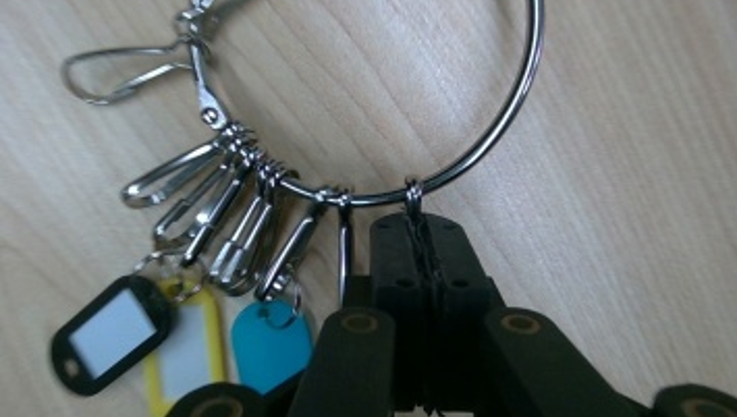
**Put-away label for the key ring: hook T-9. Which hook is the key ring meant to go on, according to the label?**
Hook T-9

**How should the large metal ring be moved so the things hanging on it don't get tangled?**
Lift it slowly and steadily.

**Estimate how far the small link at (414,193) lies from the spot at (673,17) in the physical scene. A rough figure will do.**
3 in

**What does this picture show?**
A black gripper is holding a clip on a large metal ring, which has several other metal clips and some colored tags hanging from it, over a light wood-grain surface.

